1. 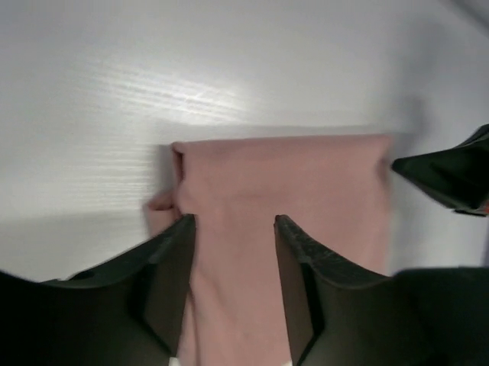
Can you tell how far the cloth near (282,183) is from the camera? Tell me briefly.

Approximately 0.264 m.

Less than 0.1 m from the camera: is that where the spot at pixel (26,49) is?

No

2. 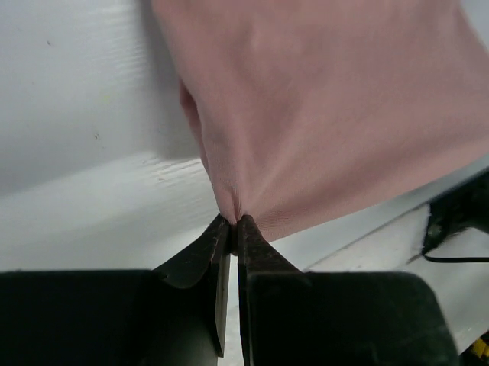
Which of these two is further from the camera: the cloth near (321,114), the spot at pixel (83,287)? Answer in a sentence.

The cloth near (321,114) is the more distant one.

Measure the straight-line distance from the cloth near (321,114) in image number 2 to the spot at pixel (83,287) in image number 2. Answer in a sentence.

I get 0.195 m.

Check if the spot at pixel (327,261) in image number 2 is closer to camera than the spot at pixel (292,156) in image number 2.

No

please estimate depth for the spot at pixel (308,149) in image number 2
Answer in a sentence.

The camera is 0.199 m from the spot at pixel (308,149) in image number 2.

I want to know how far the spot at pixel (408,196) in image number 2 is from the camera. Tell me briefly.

Close to 0.349 m.

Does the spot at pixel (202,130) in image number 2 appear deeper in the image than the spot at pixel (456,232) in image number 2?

No

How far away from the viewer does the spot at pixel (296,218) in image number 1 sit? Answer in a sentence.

The camera is 0.282 m from the spot at pixel (296,218) in image number 1.

